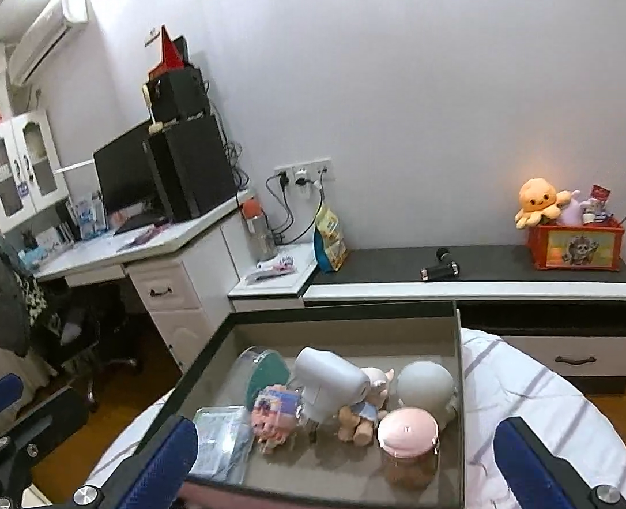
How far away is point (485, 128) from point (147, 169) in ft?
4.515

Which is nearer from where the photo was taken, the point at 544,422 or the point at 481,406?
the point at 544,422

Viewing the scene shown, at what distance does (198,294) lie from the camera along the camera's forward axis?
1152mm

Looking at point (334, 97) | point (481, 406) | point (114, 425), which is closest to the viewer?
point (481, 406)

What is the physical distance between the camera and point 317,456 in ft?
0.894

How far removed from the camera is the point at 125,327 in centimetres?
176.3

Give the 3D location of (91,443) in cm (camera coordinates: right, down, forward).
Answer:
(-108.8, 82.6, 127.7)

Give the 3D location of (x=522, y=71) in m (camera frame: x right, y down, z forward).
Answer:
(0.673, -0.659, 0.939)

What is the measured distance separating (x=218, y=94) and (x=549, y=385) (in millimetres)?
1501

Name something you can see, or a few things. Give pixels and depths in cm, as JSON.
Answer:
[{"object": "pink-lidded jar", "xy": [408, 435], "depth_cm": 21.5}, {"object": "adapter", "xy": [330, 386], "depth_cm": 25.8}]

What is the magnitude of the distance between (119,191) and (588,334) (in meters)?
2.040

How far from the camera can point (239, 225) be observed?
55.18 inches

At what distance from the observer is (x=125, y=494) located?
6.1cm

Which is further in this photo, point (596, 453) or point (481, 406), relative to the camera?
point (481, 406)

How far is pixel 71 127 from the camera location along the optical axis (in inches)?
69.25

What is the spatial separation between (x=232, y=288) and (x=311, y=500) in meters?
1.178

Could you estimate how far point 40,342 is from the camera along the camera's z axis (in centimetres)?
138.0

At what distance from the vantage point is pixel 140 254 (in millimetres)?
1134
